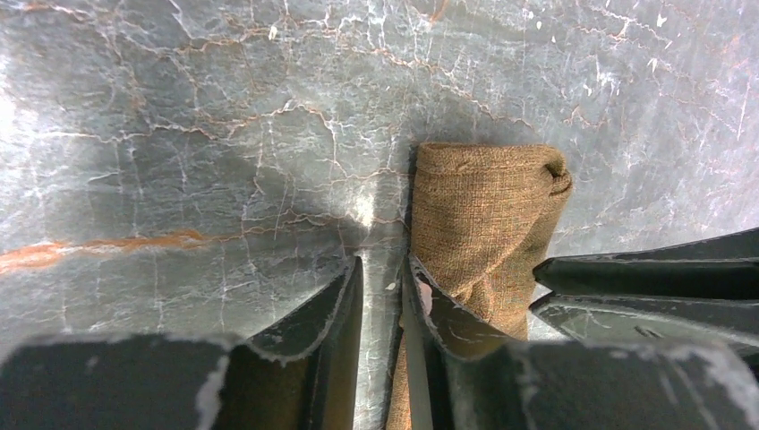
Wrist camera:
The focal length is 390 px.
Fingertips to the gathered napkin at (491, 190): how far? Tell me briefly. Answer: It's 5 centimeters.
